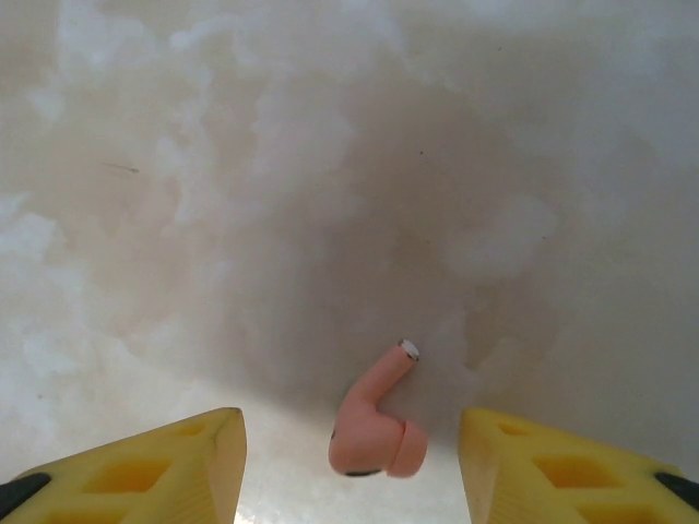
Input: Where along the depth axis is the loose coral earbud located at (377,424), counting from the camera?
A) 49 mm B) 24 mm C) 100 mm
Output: C
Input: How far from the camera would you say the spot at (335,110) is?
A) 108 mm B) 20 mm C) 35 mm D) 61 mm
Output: A
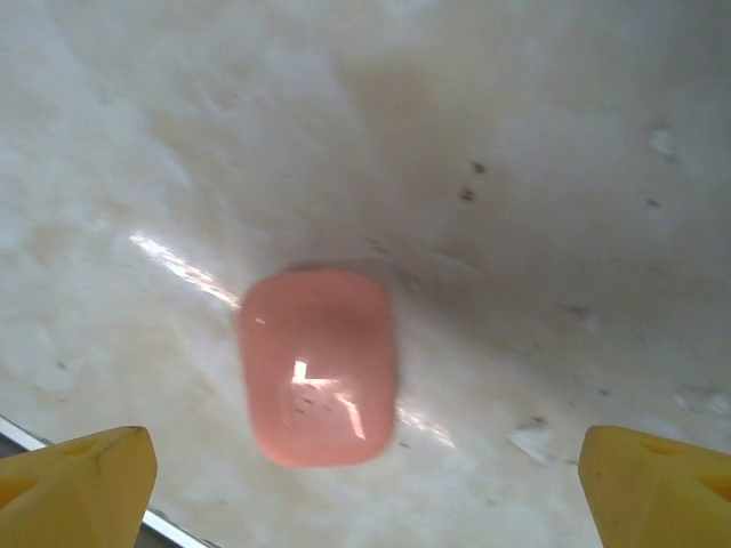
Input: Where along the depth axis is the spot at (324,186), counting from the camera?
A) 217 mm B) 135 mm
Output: B
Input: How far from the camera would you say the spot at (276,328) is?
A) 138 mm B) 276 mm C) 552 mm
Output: A
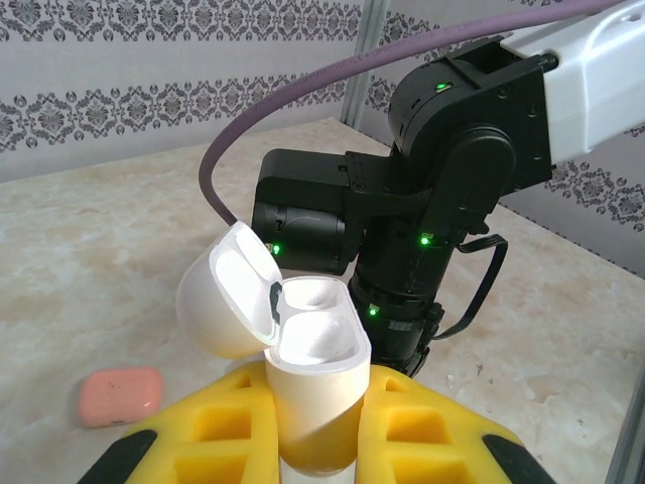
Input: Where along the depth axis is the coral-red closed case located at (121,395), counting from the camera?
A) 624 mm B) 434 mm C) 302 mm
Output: C
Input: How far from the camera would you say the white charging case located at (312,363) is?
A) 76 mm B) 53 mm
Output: A
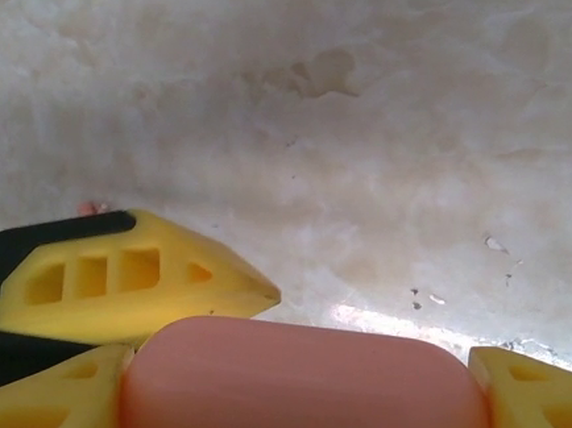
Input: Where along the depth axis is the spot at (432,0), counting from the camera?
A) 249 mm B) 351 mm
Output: A
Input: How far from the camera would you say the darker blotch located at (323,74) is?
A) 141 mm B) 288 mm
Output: B
